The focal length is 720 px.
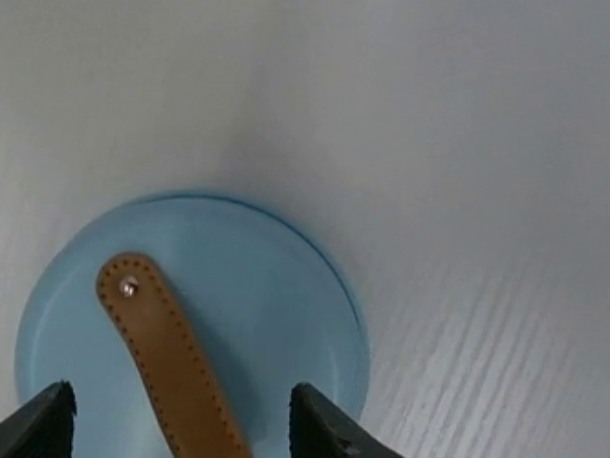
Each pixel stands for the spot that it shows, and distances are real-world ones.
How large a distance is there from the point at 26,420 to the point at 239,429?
0.089 m

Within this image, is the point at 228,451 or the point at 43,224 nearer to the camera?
the point at 228,451

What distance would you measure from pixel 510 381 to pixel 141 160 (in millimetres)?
133

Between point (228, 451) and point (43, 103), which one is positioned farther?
point (43, 103)

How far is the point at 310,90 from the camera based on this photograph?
222mm

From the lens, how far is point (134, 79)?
22.1 cm

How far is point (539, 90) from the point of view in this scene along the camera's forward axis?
0.223m

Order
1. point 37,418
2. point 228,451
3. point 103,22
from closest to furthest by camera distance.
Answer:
1. point 37,418
2. point 228,451
3. point 103,22

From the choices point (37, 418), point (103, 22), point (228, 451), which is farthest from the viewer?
point (103, 22)

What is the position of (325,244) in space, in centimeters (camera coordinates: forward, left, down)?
(22.5, -0.6, 0.5)

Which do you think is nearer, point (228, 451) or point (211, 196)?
point (228, 451)

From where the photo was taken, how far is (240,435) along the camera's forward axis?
0.643 feet

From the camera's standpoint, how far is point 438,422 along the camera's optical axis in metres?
0.229

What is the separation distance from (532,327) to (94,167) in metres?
0.143

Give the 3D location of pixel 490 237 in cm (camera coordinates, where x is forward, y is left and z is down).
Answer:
(22.5, -5.4, 0.3)

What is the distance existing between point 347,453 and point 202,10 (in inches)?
6.14

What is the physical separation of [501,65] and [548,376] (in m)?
0.094

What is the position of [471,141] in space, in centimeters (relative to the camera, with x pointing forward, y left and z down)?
(22.3, -4.8, -2.5)

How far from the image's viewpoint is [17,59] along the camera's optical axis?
22.0 cm

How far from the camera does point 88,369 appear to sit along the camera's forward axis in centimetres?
20.5

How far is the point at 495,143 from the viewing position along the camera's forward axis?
22.4cm

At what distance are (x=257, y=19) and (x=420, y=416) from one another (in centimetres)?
13.2

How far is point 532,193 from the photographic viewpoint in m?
0.225
